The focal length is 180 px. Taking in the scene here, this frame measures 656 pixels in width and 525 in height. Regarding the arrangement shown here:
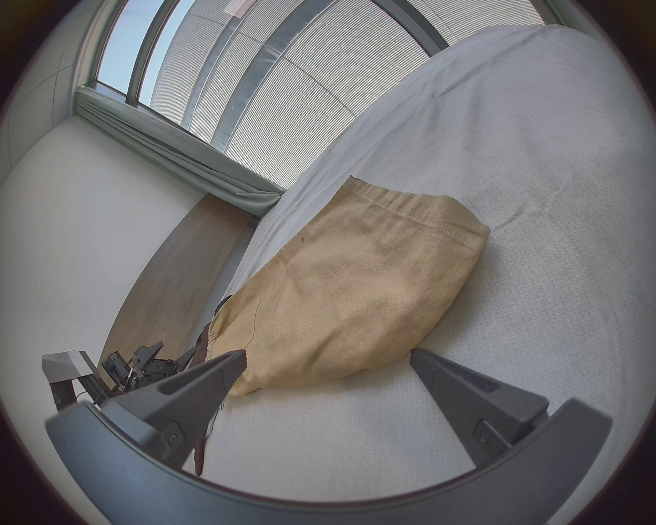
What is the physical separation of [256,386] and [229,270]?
100.7cm

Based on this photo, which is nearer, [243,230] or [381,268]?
[381,268]

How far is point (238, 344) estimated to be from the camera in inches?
9.77

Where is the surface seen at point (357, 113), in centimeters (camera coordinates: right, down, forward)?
(17.8, -87.5, 83.9)

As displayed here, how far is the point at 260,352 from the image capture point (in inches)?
7.02

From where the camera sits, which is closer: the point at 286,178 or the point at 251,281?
the point at 251,281

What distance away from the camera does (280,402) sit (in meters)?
0.15

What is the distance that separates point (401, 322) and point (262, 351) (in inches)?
6.25

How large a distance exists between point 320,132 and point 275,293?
3.529ft

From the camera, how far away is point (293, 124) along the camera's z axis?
923 millimetres

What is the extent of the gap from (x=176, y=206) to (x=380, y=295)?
4.664ft

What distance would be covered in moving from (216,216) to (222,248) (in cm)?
26.7

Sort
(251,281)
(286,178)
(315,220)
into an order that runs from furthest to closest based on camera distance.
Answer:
(286,178) > (251,281) > (315,220)

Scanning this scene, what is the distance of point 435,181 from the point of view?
13.8 cm

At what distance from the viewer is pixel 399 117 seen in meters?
0.29

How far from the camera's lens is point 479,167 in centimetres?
10.3

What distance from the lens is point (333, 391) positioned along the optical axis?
0.12 metres

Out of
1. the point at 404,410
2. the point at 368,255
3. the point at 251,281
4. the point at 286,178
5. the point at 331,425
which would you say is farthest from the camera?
the point at 286,178

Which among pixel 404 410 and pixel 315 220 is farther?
pixel 315 220

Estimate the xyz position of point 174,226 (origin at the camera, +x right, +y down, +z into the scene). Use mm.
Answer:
(-981, -237, 902)

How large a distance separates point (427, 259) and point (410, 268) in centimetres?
1.3

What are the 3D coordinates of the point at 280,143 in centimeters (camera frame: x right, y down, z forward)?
(-30.7, -79.0, 101.3)

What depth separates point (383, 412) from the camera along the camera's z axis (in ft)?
0.27
